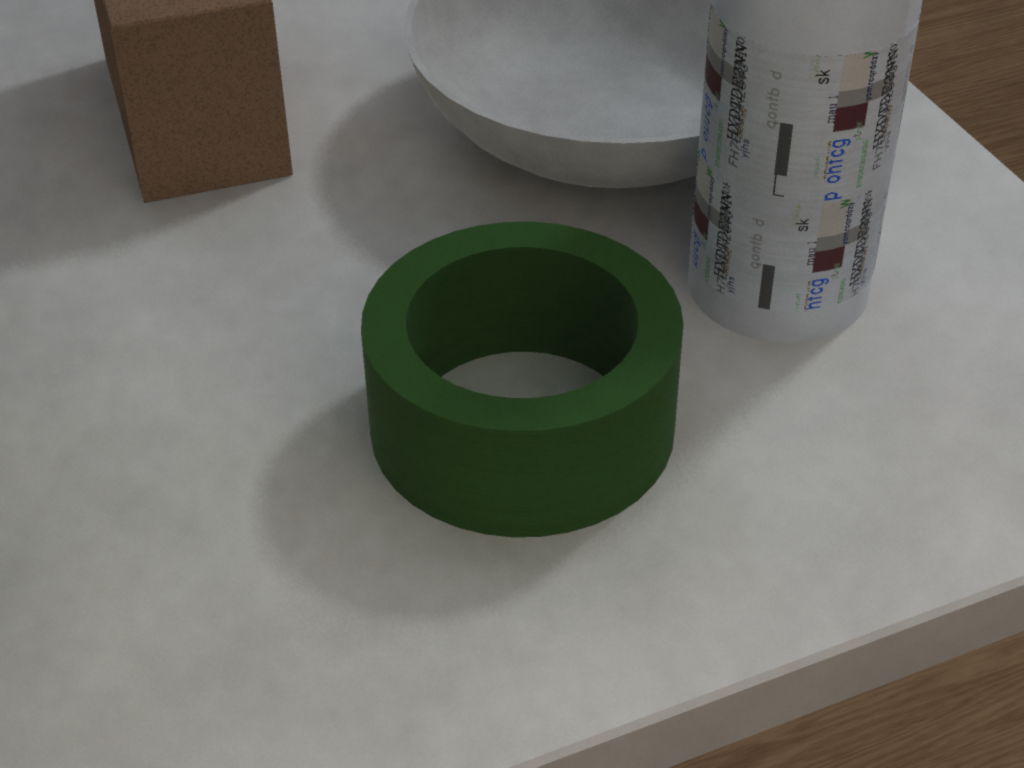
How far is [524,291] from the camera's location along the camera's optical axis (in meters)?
0.583

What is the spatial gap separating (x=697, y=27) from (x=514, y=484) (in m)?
0.297

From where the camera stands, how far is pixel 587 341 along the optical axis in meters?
0.588

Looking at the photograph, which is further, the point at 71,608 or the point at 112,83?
the point at 112,83

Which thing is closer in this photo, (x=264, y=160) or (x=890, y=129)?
(x=890, y=129)

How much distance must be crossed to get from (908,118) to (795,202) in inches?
6.88

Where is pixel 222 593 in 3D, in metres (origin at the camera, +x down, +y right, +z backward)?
(0.066, -0.091, -0.519)

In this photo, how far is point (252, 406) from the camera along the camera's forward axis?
582mm

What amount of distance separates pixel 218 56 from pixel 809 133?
23.4cm

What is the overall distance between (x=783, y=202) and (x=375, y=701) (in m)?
0.217

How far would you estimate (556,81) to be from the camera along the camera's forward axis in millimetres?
727

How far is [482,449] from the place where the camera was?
1.674 ft

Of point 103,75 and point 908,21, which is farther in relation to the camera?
point 103,75

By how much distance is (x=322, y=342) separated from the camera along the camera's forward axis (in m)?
0.607

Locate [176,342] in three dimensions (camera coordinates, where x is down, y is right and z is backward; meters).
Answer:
(-0.015, -0.123, -0.607)

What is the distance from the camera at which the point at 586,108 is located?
0.712m

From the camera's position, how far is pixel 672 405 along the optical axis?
54.3 centimetres
